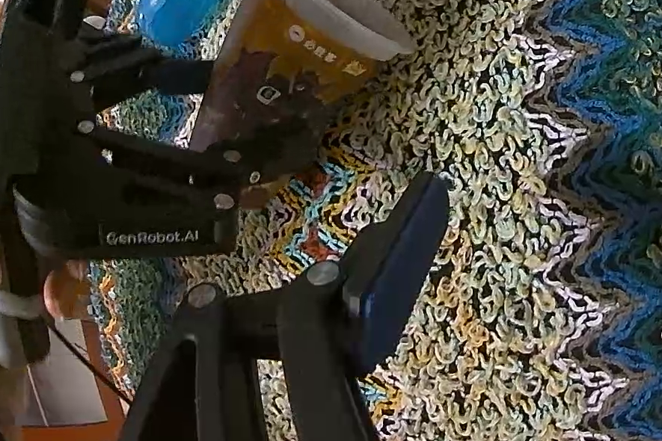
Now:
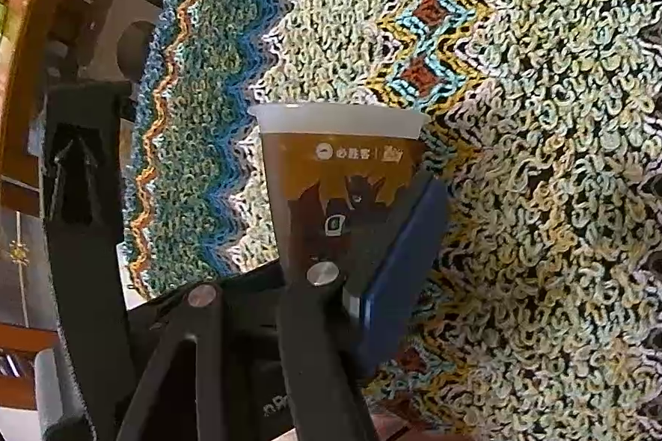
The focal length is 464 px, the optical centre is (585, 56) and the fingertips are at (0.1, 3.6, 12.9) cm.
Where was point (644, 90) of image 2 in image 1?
[534, 169]
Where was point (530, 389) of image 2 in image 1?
out of view
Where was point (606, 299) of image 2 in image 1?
[529, 389]
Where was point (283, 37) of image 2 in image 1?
[190, 139]
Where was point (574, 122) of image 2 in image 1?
[465, 212]
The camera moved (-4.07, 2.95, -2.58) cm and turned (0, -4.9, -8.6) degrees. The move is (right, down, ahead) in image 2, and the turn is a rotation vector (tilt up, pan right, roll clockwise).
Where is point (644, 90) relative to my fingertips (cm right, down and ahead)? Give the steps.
Match in image 1: (534, 169)
Lens distortion: small
With the camera's turn undone = (534, 169) rotated by (0, 4.9, 8.6) degrees = (558, 162)
Parallax in x = 558 - 644 = -86 px
Pixels from centre = 558 - 585 = -27 px
Depth = (focal length * move right - pixels from centre * move ahead) / parallax = (464 * (-4.07) - (-27) * (-2.58)) / (-86) = (-1888.48 - 69.66) / (-86) = -1958.14 / (-86) = 22.8 cm
Right of the camera = (x - centre x) * depth / focal length = (644 - 585) * 22.8 / 464 = 2.9 cm
Down from the camera = (y - centre y) * depth / focal length = (90 - 56) * 22.8 / 464 = 1.7 cm
From the fingertips = (right, down, depth) - fingertips = (2.9, 1.7, 22.8) - (0.1, 3.6, 12.9) = (2.8, -1.9, 9.9) cm
Between the fingers? no
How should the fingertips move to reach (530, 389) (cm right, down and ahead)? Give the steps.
Match in image 1: out of view, so can't triangulate
Depth by eye ≈ 17.5 cm
Right of the camera ≈ -2.6 cm
Down from the camera ≈ 15.6 cm
From the fingertips = (right, down, depth) - fingertips = (-2.6, 15.6, 17.5) - (0.1, 3.6, 12.9) = (-2.7, 12.0, 4.6) cm
Between the fingers? no
